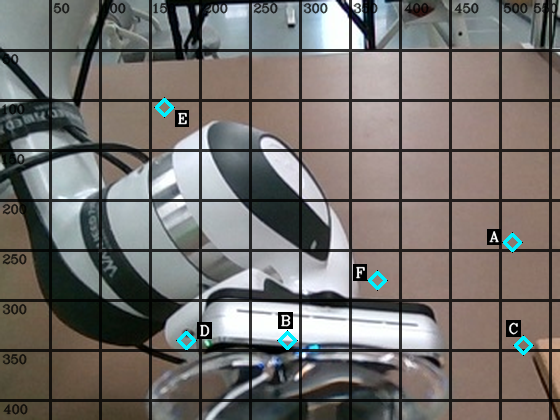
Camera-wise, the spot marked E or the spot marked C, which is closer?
spot marked C
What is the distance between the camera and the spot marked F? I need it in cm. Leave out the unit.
62.6
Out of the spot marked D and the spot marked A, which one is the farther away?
spot marked A
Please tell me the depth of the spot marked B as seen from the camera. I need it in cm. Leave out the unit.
23.6
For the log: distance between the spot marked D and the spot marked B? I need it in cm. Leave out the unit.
7.4
